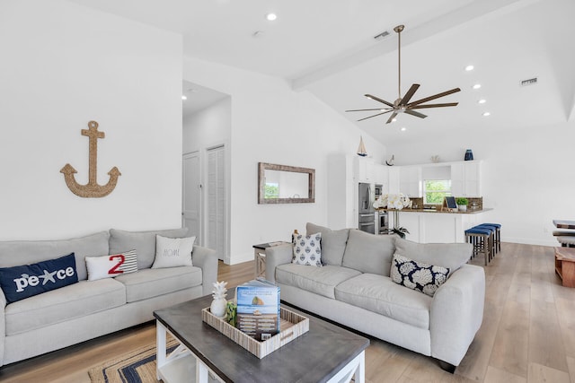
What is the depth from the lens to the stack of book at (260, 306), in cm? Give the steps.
Edge pixels: (257, 280), (257, 340)
Real size parallel to the image plane ≈ 33.5 cm
Size in pixels = 340 - 280 = 60 px
Focal length ≈ 290 px
Distance from the camera = focal length × real size / size in pixels = 290 × 33.5 / 60 = 161.9 cm
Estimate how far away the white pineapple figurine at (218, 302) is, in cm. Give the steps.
Edge pixels: (222, 281), (216, 317)
Real size parallel to the image plane ≈ 22.9 cm
Size in pixels = √((222 - 216)² + (317 - 281)²) = 36 px
Distance from the camera = focal length × real size / size in pixels = 290 × 22.9 / 36 = 184.5 cm
